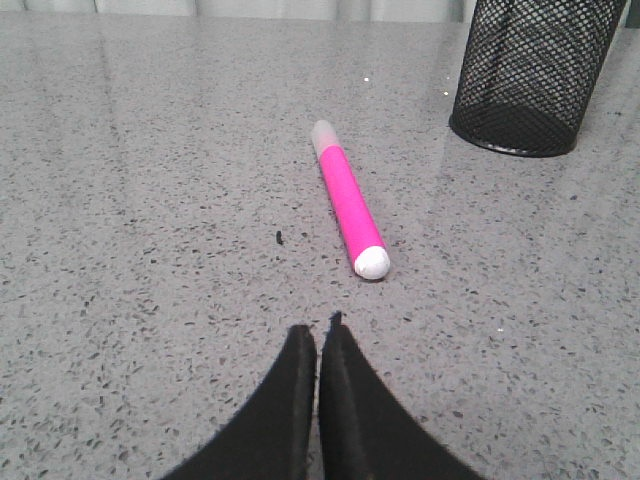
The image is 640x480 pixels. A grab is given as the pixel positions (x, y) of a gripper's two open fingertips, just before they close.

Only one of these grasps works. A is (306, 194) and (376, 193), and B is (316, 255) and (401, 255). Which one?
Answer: A

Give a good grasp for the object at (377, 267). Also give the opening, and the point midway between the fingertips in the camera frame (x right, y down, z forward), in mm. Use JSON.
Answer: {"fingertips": [[304, 187], [372, 185]], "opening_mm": 37, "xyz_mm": [10, -18, 258]}

